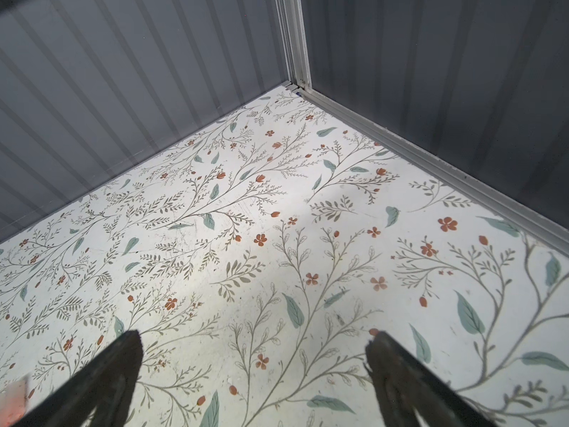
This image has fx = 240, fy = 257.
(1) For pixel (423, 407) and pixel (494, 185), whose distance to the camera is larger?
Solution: The farther one is pixel (494, 185).
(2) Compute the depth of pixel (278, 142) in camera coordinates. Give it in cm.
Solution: Depth: 41 cm.
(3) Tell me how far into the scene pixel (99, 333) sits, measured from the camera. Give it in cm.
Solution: Close to 26 cm.
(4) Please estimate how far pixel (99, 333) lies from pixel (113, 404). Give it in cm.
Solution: I get 27 cm.
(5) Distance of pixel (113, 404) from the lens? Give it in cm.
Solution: Its depth is about 7 cm.
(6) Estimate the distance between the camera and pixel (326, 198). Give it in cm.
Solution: It's about 31 cm away.
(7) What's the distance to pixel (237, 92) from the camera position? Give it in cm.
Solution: I'd say 53 cm.
